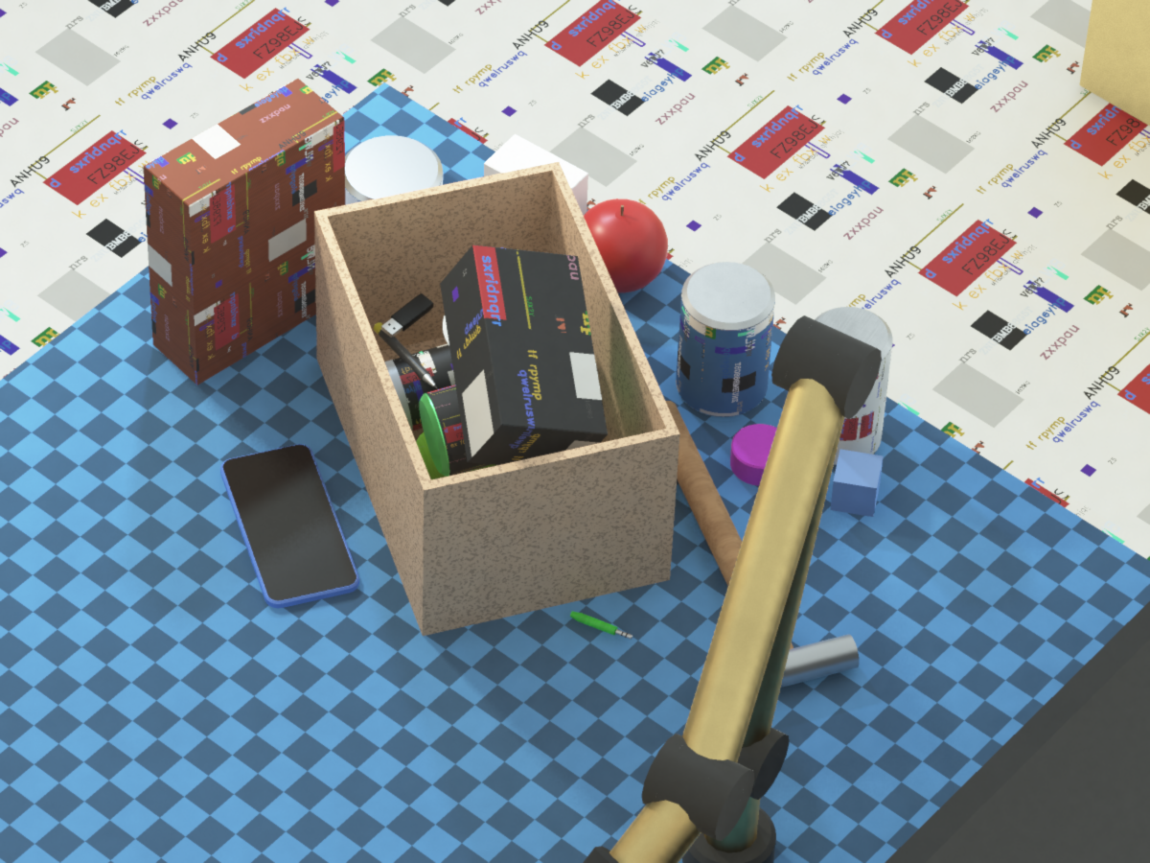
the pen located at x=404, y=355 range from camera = 3.67 meters
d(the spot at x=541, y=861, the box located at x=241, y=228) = 0.57 meters
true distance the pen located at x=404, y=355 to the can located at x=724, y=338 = 0.25 meters
